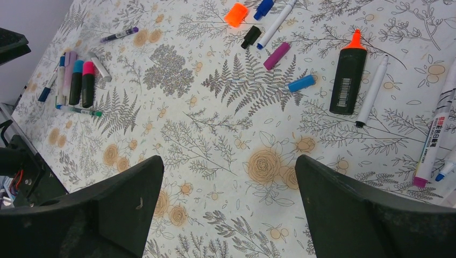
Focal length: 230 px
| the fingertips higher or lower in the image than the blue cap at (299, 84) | Lower |
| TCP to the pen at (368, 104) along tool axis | 96 mm |
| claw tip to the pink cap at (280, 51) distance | 210 mm |
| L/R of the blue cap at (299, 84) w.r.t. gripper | Right |
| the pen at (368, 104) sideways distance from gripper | Right by 146 mm |
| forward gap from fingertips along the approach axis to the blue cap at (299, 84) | 144 mm |
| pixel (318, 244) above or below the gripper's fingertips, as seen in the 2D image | Below |
